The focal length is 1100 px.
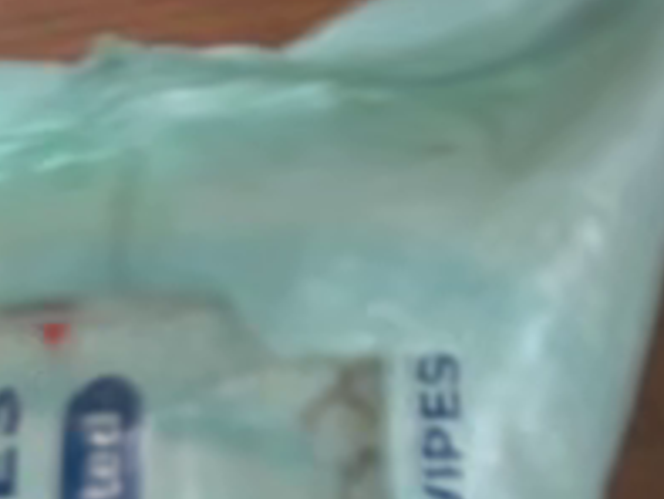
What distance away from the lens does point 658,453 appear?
19.8 centimetres

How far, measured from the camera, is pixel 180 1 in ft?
0.589

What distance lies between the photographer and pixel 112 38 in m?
0.179

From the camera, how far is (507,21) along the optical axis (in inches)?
7.13

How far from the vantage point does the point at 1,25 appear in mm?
177

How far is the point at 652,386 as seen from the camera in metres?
0.196

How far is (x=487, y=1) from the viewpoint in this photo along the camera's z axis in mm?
181
